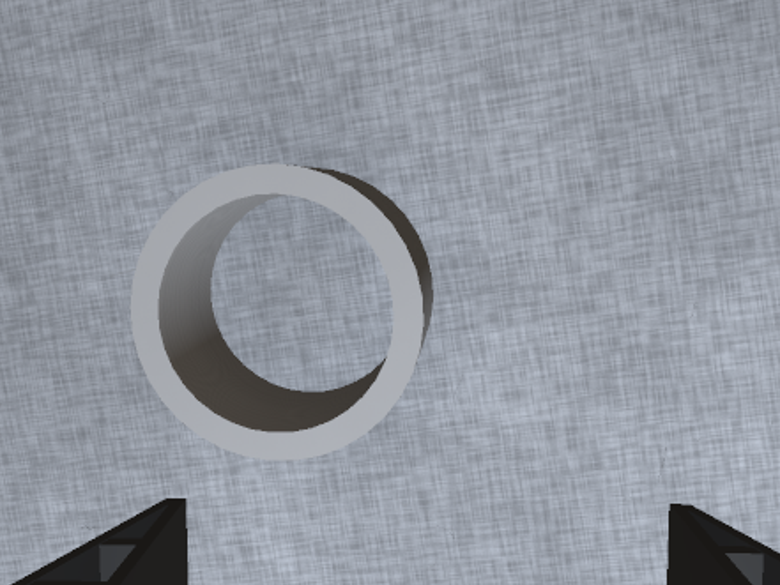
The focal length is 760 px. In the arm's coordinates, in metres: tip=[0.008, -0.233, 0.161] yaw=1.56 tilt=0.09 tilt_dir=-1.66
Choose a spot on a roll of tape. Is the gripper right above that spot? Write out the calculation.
Roll of tape: at (206, 357)
Spot straight below the gripper: (457, 341)
Gap right in the picture ≈ -0.088 m
Gap up in the picture ≈ -0.004 m
Picture right, in the arm's axes = (cos(yaw), sin(yaw)) = (cos(1.56), sin(1.56)) = (0.011, 1.000)
Picture up, in the arm's axes = (-sin(yaw), cos(yaw)) = (-1.000, 0.011)
Move = gap right × picture right + gap up × picture up = -0.088 × (0.011, 1.000) + (-0.004) × (-1.000, 0.011) = (0.003, -0.088) m
Target = tip + move = (0.008, -0.233) + (0.003, -0.088) = (0.011, -0.321) m
Length of the move = √(0.003² + (-0.088)²) = 0.088 m
Lined up (within 0.02 m)? 0.088 ≥ 0.02, so no
